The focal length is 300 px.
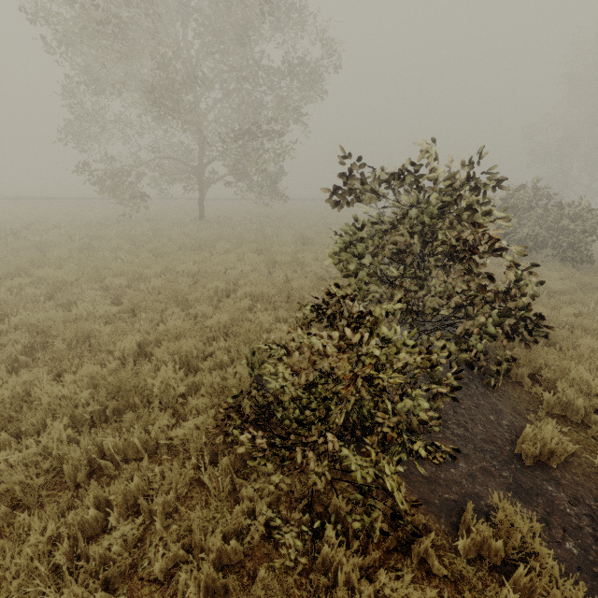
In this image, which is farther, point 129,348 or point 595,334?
point 595,334

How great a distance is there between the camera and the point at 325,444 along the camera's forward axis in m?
2.66

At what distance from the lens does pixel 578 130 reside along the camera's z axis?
33.1 meters

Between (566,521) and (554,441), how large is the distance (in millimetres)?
872

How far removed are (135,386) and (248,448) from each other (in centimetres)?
274

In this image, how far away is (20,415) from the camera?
373cm

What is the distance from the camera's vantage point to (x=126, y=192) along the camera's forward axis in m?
17.5

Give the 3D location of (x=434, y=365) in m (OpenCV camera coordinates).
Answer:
(1.07, 0.53, 2.37)

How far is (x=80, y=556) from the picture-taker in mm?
2588

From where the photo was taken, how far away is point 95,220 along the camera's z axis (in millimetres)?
17812

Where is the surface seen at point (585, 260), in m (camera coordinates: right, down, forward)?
(11.56, -1.57, 12.07)

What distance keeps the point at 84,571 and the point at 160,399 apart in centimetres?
237

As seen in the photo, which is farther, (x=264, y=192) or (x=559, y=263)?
(x=264, y=192)

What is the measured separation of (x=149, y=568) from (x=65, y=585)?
61cm

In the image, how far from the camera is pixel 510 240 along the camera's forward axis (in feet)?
43.2

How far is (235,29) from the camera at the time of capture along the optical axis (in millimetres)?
14719

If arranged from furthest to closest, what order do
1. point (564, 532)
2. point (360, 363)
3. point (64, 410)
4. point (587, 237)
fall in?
point (587, 237), point (64, 410), point (564, 532), point (360, 363)

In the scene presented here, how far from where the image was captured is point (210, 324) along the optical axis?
19.9ft

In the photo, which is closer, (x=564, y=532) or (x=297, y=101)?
(x=564, y=532)

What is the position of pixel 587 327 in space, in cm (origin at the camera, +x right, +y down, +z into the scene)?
(662, 65, 686)

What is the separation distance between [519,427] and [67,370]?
691 cm

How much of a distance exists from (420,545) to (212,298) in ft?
19.6

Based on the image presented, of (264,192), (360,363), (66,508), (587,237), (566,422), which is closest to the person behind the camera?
(360,363)
